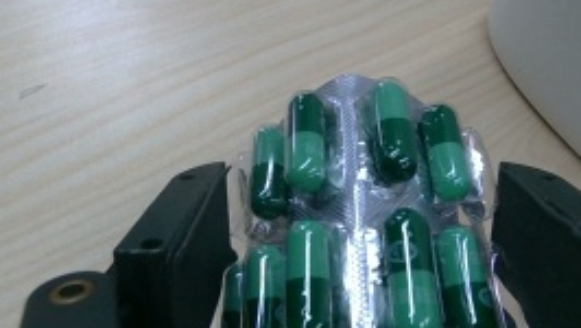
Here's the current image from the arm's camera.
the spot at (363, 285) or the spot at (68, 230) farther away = The spot at (68, 230).
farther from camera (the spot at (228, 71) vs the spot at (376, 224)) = The spot at (228, 71).
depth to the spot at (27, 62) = 22.5 cm.
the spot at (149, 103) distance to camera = 21.1 cm.
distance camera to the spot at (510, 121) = 20.5 cm.
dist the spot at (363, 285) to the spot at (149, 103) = 15.3 cm.
